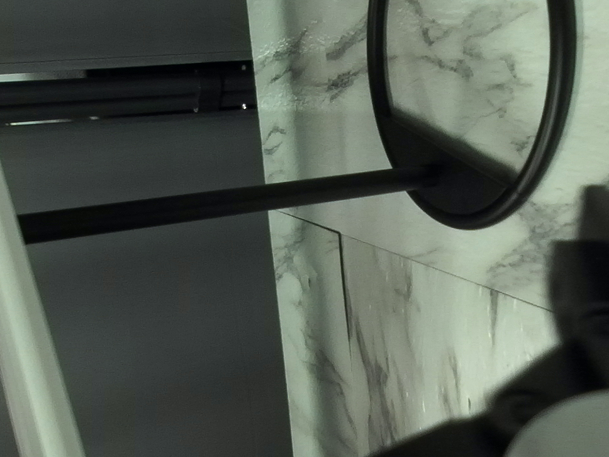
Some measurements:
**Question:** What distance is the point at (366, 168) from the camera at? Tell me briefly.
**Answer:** The estimated depth of the point at (366, 168) from the camera is 418 mm.

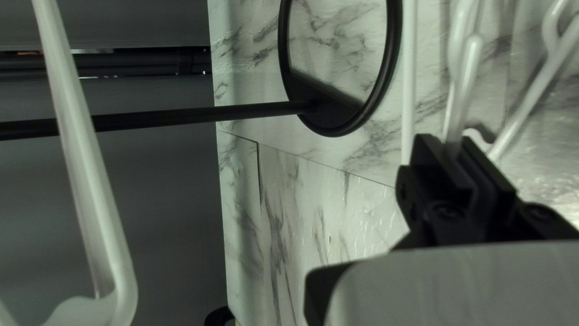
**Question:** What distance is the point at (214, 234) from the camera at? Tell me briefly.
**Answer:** The estimated depth of the point at (214, 234) from the camera is 744 mm.

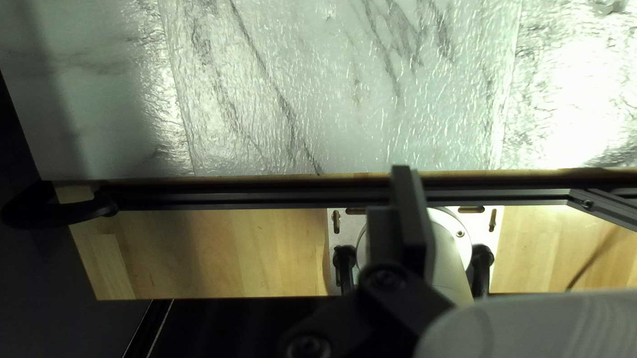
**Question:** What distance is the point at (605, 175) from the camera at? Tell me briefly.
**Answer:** The estimated depth of the point at (605, 175) from the camera is 480 mm.

